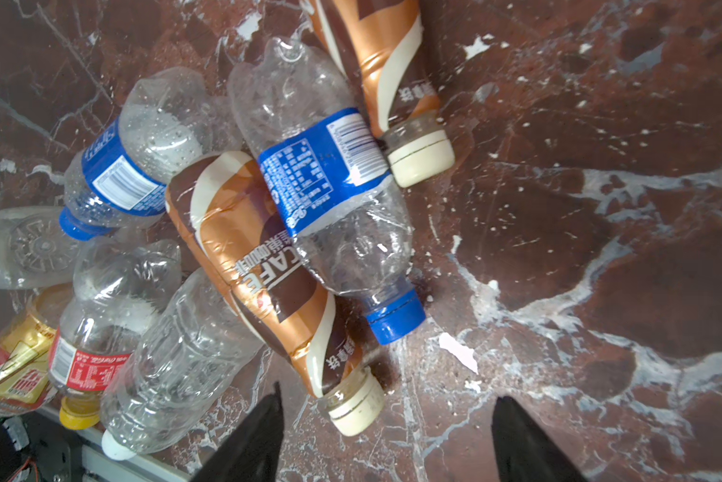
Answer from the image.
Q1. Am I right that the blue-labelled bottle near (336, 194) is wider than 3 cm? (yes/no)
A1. yes

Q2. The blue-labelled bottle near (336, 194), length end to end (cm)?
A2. 15.3

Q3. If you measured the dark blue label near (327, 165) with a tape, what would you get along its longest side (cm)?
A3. 5.9

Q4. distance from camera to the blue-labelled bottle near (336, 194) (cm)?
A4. 16.7

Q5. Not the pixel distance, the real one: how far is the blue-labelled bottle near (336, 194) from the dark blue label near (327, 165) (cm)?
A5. 1.6

